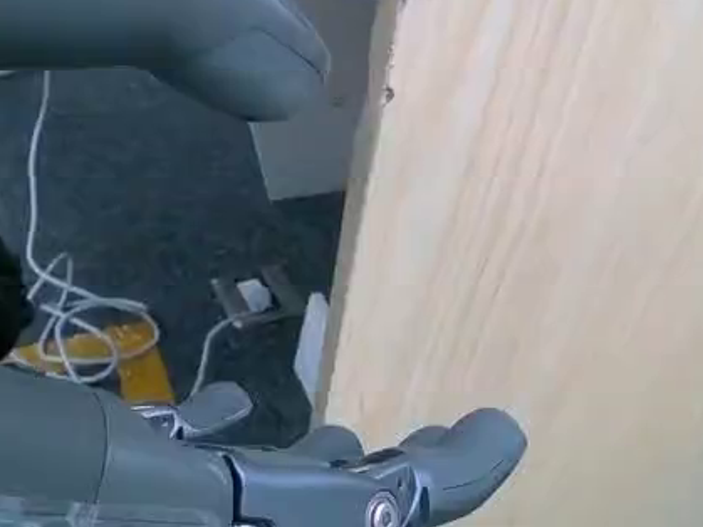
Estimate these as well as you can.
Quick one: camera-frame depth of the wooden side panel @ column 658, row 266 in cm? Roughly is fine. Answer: Roughly 41 cm from the viewpoint.
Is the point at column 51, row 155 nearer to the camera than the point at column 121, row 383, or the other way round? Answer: The closer one is the point at column 121, row 383.
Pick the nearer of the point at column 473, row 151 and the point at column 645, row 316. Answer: Pretty sure it's the point at column 473, row 151.
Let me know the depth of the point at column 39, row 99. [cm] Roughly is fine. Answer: 141 cm, roughly.
